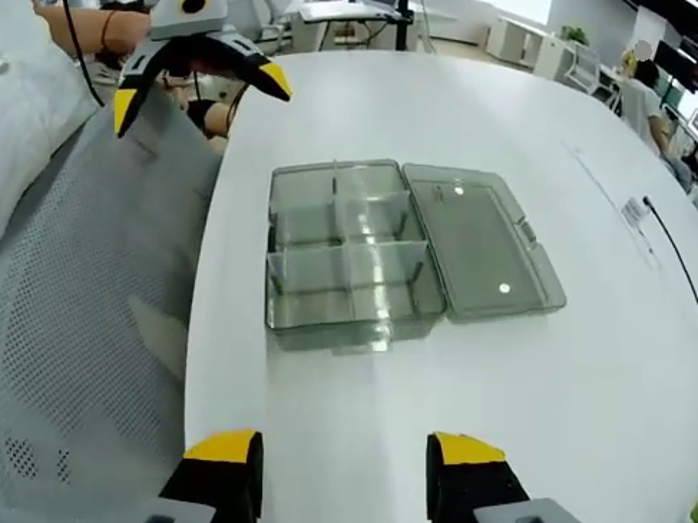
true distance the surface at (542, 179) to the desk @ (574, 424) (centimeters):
32.1
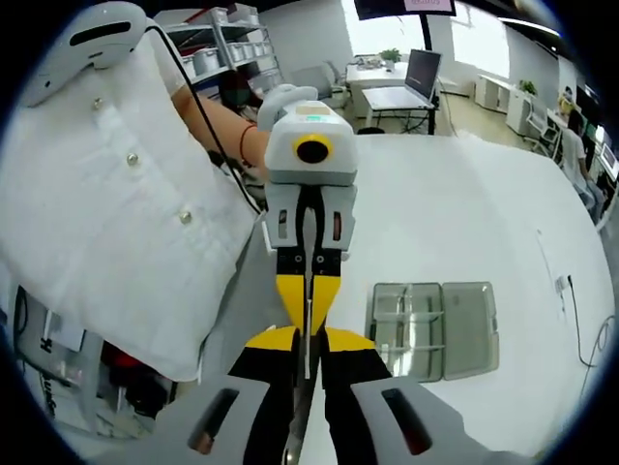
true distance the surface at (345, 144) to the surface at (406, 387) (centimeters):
14.6
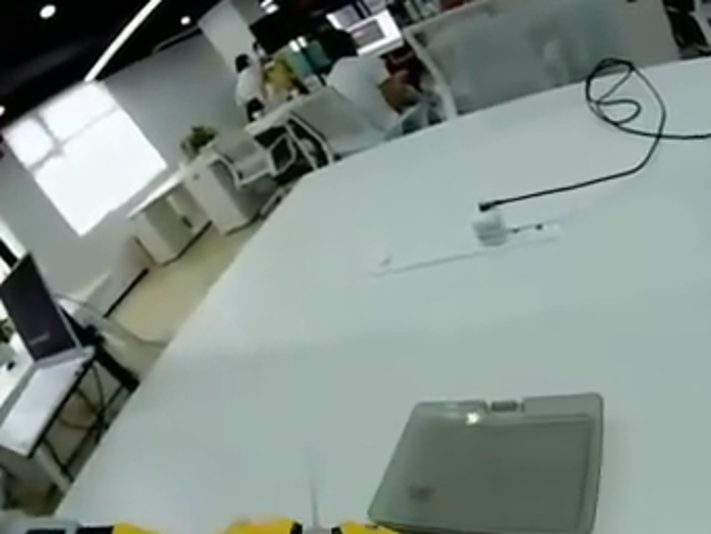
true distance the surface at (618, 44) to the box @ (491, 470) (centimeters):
107.2
